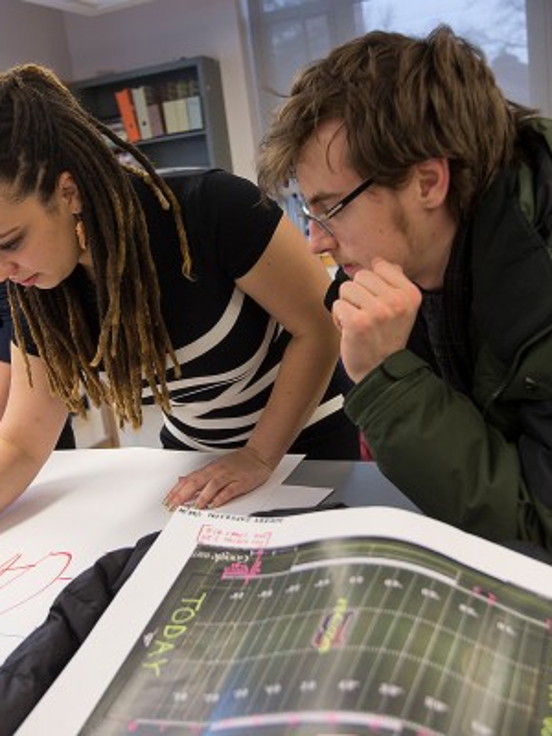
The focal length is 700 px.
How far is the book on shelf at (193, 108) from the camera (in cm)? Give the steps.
Endpoints: (190, 80), (197, 129)
Actual size ~ 31.4 cm
Size in pixels = sqrt((197 - 190)**2 + (129 - 80)**2) = 49 px
Depth = focal length * actual size / size in pixels = 700 * 31.4 / 49 = 448.6 cm
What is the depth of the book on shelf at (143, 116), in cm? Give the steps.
Endpoints: (138, 87), (149, 139)
Actual size ~ 34.3 cm
Size in pixels = sqrt((149 - 138)**2 + (139 - 87)**2) = 53 px
Depth = focal length * actual size / size in pixels = 700 * 34.3 / 53 = 453.0 cm
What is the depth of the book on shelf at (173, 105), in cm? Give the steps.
Endpoints: (171, 81), (176, 133)
Actual size ~ 33.5 cm
Size in pixels = sqrt((176 - 171)**2 + (133 - 81)**2) = 52 px
Depth = focal length * actual size / size in pixels = 700 * 33.5 / 52 = 451.0 cm
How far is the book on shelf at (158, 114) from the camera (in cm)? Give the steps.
Endpoints: (152, 86), (160, 136)
Actual size ~ 32.8 cm
Size in pixels = sqrt((160 - 152)**2 + (136 - 86)**2) = 51 px
Depth = focal length * actual size / size in pixels = 700 * 32.8 / 51 = 450.2 cm
